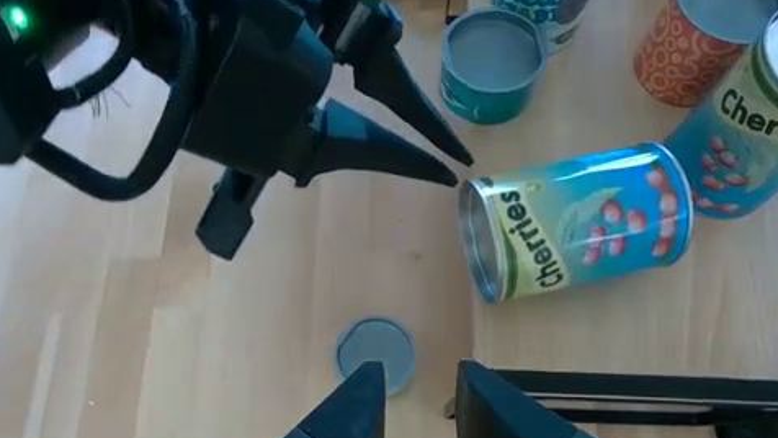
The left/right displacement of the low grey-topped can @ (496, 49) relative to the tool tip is 7cm right.
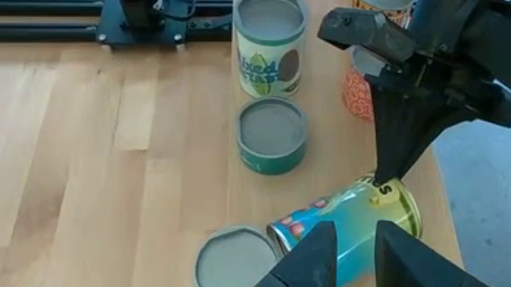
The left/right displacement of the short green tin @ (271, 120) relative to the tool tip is 5cm left.
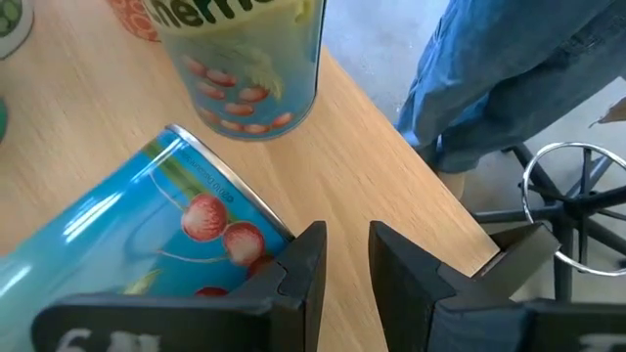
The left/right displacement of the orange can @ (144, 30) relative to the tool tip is 10cm left.
